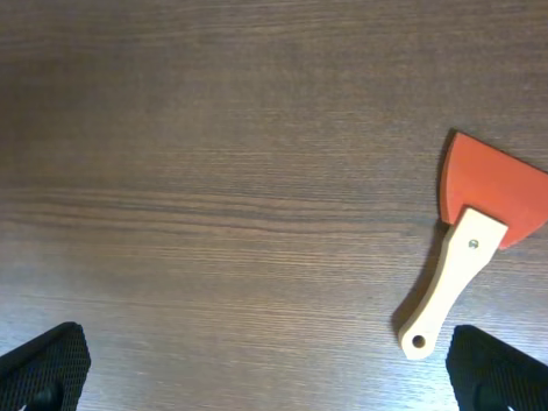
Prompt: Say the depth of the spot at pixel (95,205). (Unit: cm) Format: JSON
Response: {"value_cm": 35.2}

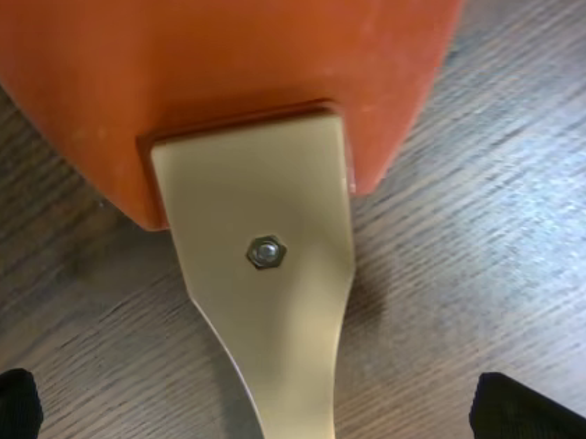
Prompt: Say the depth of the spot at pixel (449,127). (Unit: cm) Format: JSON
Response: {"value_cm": 10.1}

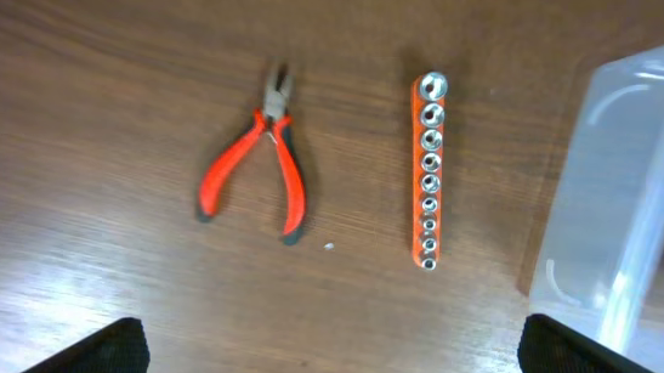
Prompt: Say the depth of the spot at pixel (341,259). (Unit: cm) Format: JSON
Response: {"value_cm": 26.6}

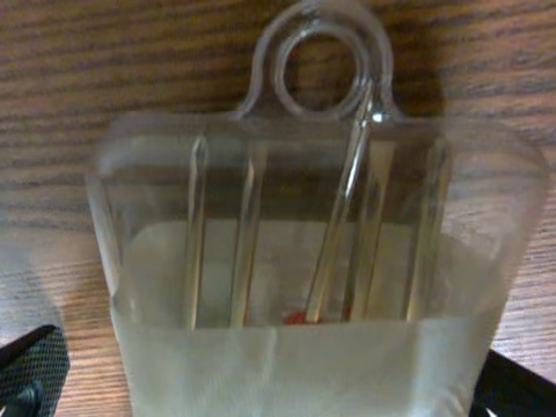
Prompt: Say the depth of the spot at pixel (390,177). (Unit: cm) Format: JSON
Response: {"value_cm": 8.5}

